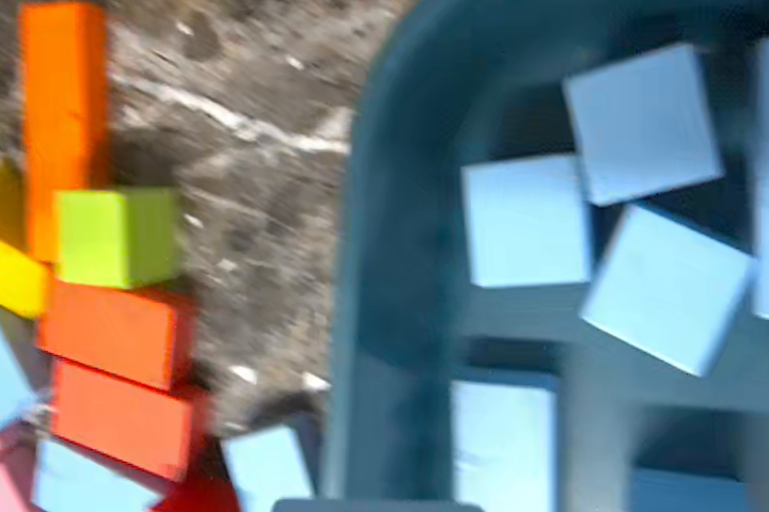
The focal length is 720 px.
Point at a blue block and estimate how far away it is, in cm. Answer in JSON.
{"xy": [671, 277], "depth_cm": 17.3}
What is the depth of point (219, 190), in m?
0.257
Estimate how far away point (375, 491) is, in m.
0.190
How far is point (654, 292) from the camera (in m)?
0.174
